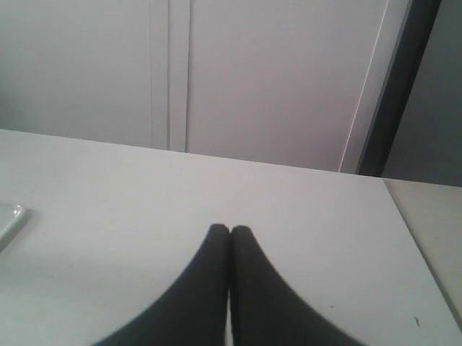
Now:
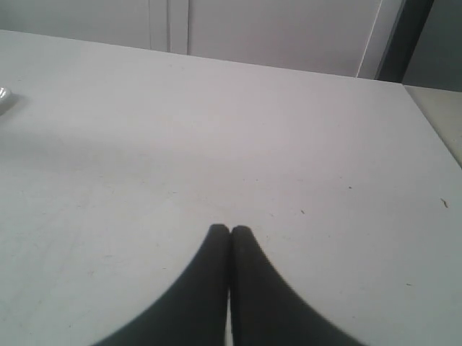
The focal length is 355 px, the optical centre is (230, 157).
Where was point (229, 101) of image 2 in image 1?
[222, 206]
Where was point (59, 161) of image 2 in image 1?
[68, 287]
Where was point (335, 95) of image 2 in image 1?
[319, 194]
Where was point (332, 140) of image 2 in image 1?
[316, 249]
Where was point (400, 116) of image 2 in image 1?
[379, 217]
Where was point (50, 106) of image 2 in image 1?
[60, 221]
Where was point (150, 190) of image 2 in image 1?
hidden
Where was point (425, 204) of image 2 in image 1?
[400, 323]
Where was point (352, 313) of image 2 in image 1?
out of view
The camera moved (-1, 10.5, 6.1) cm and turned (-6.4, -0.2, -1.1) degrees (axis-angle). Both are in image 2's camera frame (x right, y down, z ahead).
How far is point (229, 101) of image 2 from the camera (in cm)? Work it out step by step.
Match in image 1: (222, 206)
Lens distortion: small
Corrected for the turn = (222, 206) rotated by (6.4, 0.2, 1.1) degrees = (223, 166)
Disparity in y = 166 - 101 = 65 px
Pixels from centre = 166 - 157 = 9 px
Depth = (focal length · move down - pixels from centre · move ahead) / disparity = (355 · 10.5 - 9 · 6.1) / 65 = (3727.5 - 54.9) / 65 = 3672.6 / 65 = 56.5 cm
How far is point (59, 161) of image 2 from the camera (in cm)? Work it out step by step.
Match in image 1: (68, 287)
Lens distortion: small
Corrected for the turn = (68, 287) rotated by (6.4, 0.2, 1.1) degrees = (73, 240)
Disparity in y = 240 - 161 = 79 px
Pixels from centre = 240 - 157 = 83 px
Depth = (focal length · move down - pixels from centre · move ahead) / disparity = (355 · 10.5 - 83 · 6.1) / 79 = (3727.5 - 506.3) / 79 = 3221.2 / 79 = 40.8 cm
